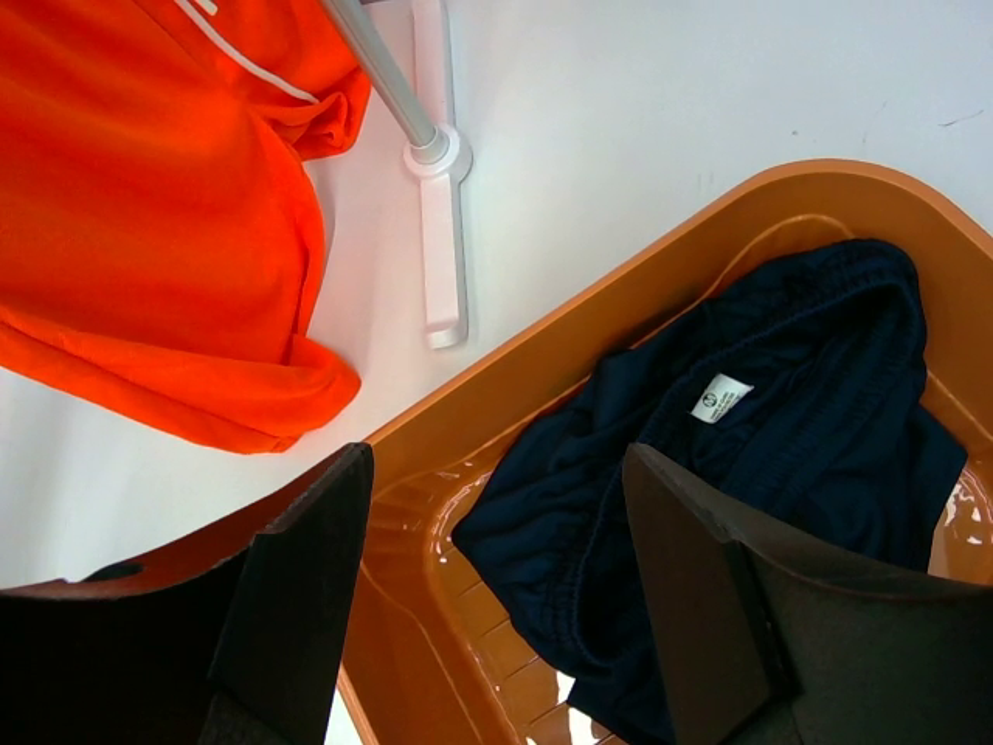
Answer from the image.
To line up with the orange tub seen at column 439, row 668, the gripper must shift left.
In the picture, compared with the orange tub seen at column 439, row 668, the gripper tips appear higher.
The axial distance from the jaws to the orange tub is 2.3 centimetres.
